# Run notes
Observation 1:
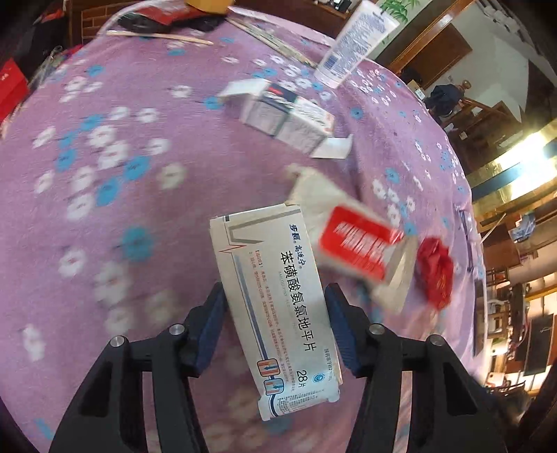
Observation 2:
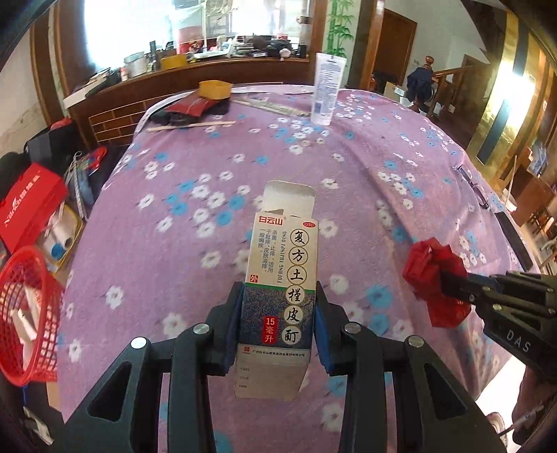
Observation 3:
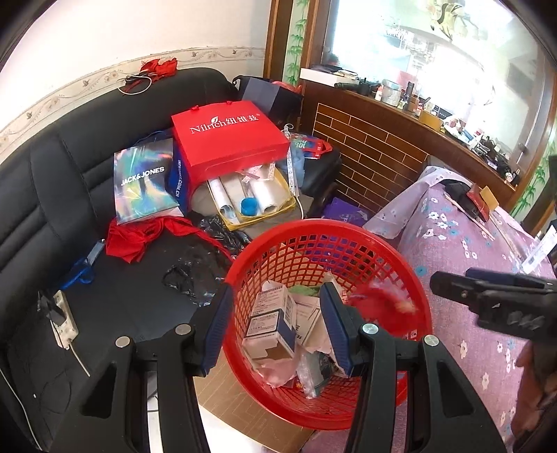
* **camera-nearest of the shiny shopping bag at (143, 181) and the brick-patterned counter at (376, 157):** the shiny shopping bag
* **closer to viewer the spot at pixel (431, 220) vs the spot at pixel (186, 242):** the spot at pixel (431, 220)
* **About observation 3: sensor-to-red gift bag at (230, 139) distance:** 64.0 cm
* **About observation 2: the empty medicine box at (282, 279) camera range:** 10.0 cm
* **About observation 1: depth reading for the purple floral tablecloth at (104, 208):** 10.9 cm
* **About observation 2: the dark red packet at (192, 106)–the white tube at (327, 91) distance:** 27.5 cm
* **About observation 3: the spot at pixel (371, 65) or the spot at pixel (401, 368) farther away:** the spot at pixel (371, 65)
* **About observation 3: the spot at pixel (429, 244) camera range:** 28.7 cm
